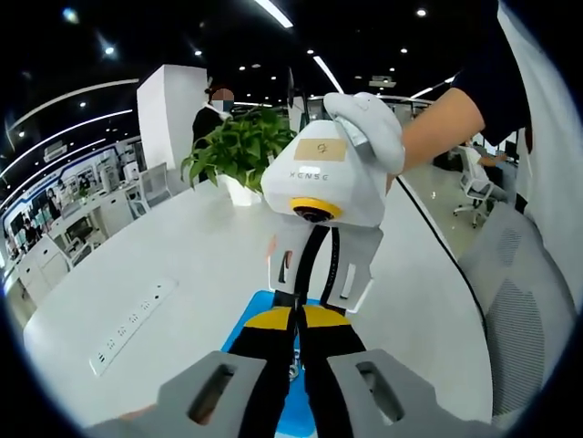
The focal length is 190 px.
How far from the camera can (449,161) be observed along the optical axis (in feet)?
12.105

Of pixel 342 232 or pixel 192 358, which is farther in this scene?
pixel 192 358

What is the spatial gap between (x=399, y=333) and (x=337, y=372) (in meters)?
0.235

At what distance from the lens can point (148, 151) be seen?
2.543 m

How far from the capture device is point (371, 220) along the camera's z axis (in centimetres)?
10.7

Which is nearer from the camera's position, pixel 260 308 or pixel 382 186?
pixel 382 186

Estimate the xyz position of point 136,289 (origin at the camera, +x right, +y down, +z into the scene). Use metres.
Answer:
(-0.365, 0.159, 0.307)

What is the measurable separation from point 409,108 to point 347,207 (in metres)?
6.453

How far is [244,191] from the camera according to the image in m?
0.644

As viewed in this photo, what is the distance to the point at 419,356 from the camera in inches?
6.47

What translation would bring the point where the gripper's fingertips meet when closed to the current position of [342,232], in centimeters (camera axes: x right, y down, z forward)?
(3.1, -5.0, 2.2)

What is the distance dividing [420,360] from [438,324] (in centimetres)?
7.0

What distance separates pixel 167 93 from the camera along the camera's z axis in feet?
6.631

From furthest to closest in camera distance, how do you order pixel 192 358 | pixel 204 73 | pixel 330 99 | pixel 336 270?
pixel 204 73
pixel 192 358
pixel 336 270
pixel 330 99

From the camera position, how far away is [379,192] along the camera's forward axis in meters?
0.102

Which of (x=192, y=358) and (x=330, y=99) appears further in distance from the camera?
(x=192, y=358)

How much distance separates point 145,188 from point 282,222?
250.7cm

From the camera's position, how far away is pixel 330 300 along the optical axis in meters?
0.131

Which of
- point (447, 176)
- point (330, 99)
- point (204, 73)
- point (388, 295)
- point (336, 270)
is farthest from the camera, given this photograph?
point (447, 176)

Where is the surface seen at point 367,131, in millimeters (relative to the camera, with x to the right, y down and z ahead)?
(36, -44, 84)

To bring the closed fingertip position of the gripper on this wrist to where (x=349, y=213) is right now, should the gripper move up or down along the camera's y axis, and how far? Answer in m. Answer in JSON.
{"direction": "up", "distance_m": 0.062}

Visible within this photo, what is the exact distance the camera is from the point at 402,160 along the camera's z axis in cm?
8.6

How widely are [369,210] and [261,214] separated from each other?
1.685ft

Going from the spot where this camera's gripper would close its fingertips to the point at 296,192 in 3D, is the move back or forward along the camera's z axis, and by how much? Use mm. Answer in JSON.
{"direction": "back", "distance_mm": 24}

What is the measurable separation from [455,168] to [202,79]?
20.298 ft

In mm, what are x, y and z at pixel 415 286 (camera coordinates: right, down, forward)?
(209, 116, 273)

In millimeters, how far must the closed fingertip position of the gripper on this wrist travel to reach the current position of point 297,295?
30
